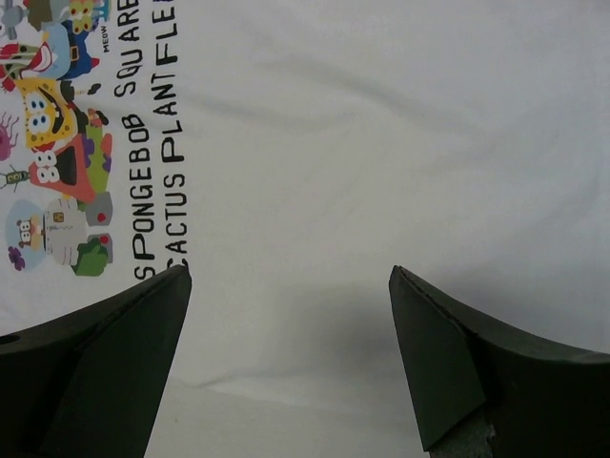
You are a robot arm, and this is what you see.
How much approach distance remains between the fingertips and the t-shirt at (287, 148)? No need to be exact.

12 centimeters

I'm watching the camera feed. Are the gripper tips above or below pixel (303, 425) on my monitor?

Above

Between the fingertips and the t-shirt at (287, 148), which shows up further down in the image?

The fingertips

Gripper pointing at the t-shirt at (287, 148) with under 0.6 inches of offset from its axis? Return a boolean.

False

